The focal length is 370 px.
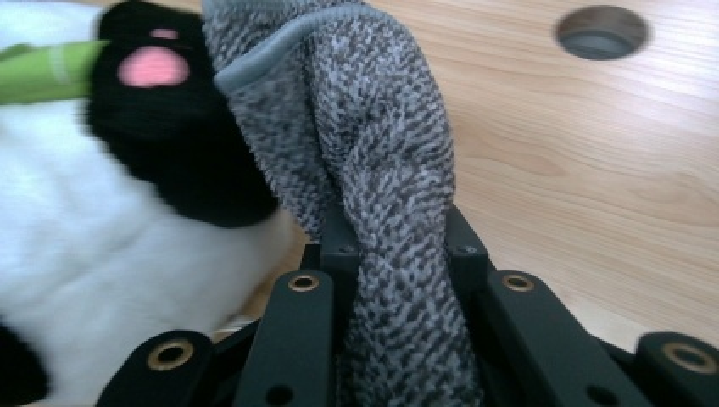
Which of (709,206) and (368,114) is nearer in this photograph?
(368,114)

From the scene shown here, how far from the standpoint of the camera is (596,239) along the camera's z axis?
0.16 metres

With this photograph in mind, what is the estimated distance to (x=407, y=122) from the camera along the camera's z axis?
8.0 cm

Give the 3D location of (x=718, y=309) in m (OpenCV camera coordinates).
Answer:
(0.137, 0.041, 0.140)

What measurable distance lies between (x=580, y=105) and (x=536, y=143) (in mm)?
34

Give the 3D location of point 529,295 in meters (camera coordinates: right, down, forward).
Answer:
(0.032, 0.017, 0.068)

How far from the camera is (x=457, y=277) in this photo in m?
0.07

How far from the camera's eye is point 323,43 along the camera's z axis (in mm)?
84

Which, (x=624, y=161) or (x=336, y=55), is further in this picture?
(x=624, y=161)

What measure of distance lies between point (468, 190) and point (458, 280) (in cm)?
11.8

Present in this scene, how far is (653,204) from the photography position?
0.16 meters

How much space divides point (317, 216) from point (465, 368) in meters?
0.05

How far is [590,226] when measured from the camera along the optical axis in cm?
16.4

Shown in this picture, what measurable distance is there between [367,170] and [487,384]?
0.156ft

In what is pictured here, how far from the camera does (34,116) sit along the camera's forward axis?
0.12 m

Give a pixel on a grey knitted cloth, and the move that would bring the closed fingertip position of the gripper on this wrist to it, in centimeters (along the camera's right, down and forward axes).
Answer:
(365, 134), offset (-0.7, -2.2, -3.0)

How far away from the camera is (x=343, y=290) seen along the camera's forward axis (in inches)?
3.01

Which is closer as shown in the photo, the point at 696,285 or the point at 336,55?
the point at 336,55
